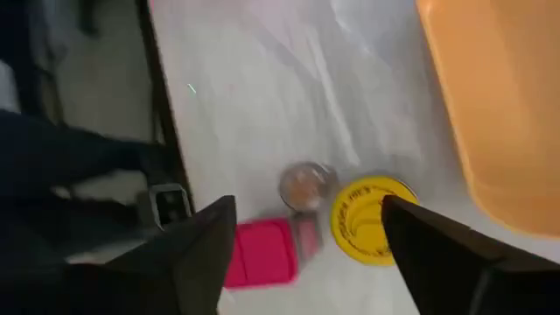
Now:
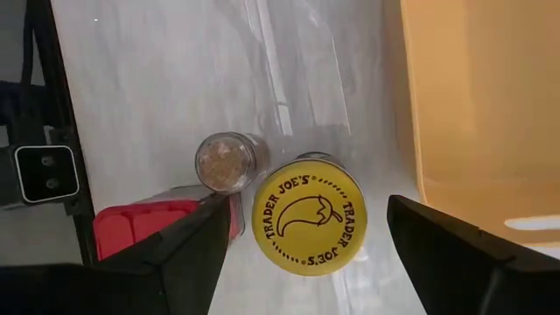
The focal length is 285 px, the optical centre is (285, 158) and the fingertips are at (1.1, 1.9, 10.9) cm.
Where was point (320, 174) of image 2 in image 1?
[380, 184]
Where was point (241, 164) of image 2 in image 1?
[316, 186]
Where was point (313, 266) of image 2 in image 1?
[382, 258]
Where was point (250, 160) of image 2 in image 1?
[322, 183]
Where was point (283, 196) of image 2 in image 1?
[352, 204]
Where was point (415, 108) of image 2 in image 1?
[453, 117]
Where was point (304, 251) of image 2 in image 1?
[373, 246]
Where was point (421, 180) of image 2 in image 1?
[469, 183]
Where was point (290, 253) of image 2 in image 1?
[362, 248]
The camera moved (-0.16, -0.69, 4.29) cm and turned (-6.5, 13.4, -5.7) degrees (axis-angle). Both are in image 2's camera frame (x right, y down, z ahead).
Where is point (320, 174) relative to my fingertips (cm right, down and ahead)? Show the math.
Match in image 1: (380, 184)
Lens distortion: small
Without the rotation = (380, 184) rotated by (6.5, -13.4, 5.7) degrees = (309, 157)
Shift in y = 157 − 174 = -17 px
Pixels from centre = 157 − 158 = -1 px
Depth = (focal length × move down − pixels from centre × move ahead) / shift = (285 × (-0.69) − (-1) × 4.29) / (-17) = (-196.65 − (-4.29)) / (-17) = -192.36 / (-17) = 11.3 cm
Right of the camera = (x − centre x) × depth / focal length = (320 − 285) × 11.3 / 285 = 1.4 cm
Down from the camera = (y − centre y) × depth / focal length = (174 − 158) × 11.3 / 285 = 0.6 cm
From the fingertips = (right, down, depth) − fingertips = (1.4, 0.6, 11.3) − (1.1, 1.9, 10.9) = (0.3, -1.3, 0.4) cm
Between the fingers? maybe
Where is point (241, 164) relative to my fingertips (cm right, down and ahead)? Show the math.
Match in image 1: (316, 186)
Lens distortion: small, but the point shifts too little to triangulate reliably
Estimated depth ≈ 17.5 cm
Right of the camera = (x − centre x) × depth / focal length = (241 − 285) × 17.5 / 285 = -2.7 cm
Down from the camera = (y − centre y) × depth / focal length = (164 − 158) × 17.5 / 285 = 0.4 cm
From the fingertips = (right, down, depth) − fingertips = (-2.7, 0.4, 17.5) − (1.1, 1.9, 10.9) = (-3.8, -1.5, 6.6) cm
Between the fingers? no
